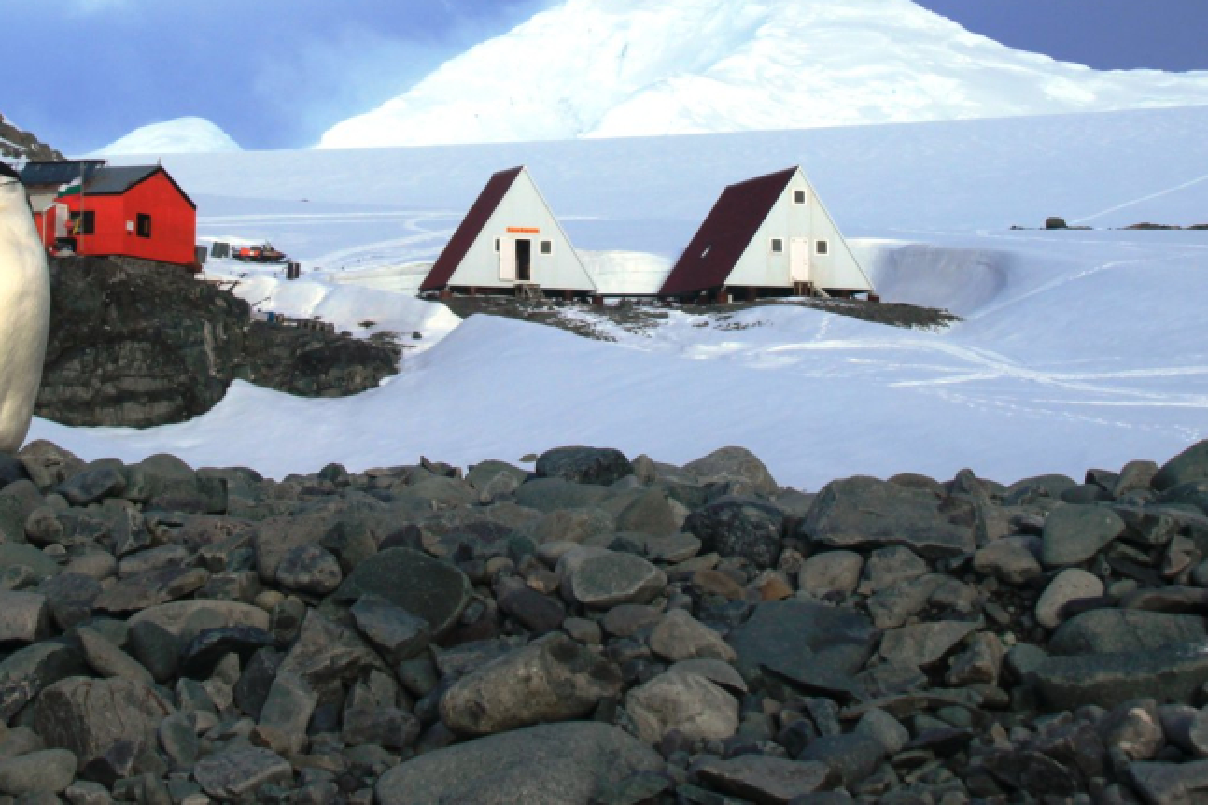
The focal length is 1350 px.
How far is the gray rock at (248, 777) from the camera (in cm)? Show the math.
Edge pixels: (200, 790), (286, 759)
True size ≈ 25.9 cm
Size in pixels = √((286 − 200)² + (790 − 759)²) = 91 px
Distance = focal length × true size / size in pixels = 1350 × 25.9 / 91 = 384.2 cm
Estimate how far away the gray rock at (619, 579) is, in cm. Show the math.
Edge pixels: (560, 579), (666, 579)
True size ≈ 35.6 cm
Size in pixels = 666 − 560 = 106 px
Distance = focal length × true size / size in pixels = 1350 × 35.6 / 106 = 453.4 cm
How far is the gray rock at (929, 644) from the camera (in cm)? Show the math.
Edge pixels: (881, 638), (974, 632)
True size ≈ 29.1 cm
Size in pixels = √((974 − 881)² + (638 − 632)²) = 93 px
Distance = focal length × true size / size in pixels = 1350 × 29.1 / 93 = 422.4 cm
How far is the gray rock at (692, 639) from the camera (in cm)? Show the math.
Edge pixels: (662, 614), (732, 661)
True size ≈ 26.6 cm
Size in pixels = √((732 − 662)² + (661 − 614)²) = 84 px
Distance = focal length × true size / size in pixels = 1350 × 26.6 / 84 = 427.5 cm
